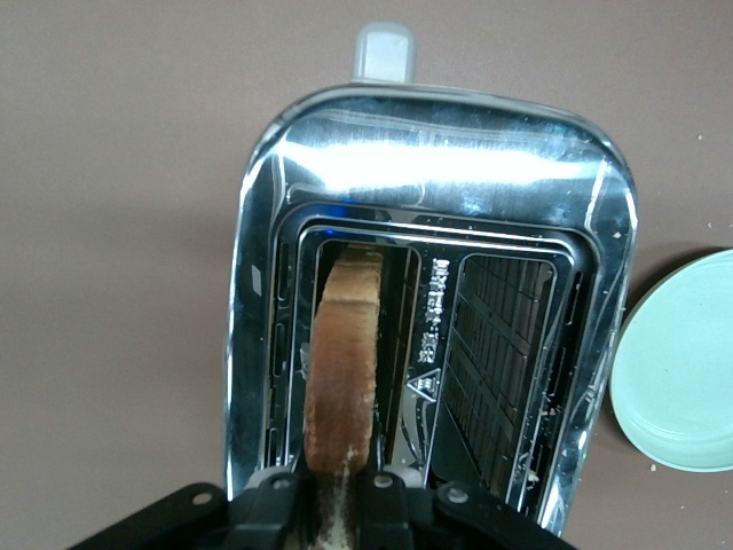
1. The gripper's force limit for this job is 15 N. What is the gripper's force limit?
The gripper's force limit is 15 N.
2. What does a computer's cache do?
A cache keeps frequently used data close at hand so it can be accessed faster.
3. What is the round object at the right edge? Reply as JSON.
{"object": "light green plate"}
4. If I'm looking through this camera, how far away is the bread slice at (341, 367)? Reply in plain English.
From the viewpoint of this photo, the bread slice at (341, 367) is 4.8 in away.
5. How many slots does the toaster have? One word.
Two
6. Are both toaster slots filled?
No, one is empty.
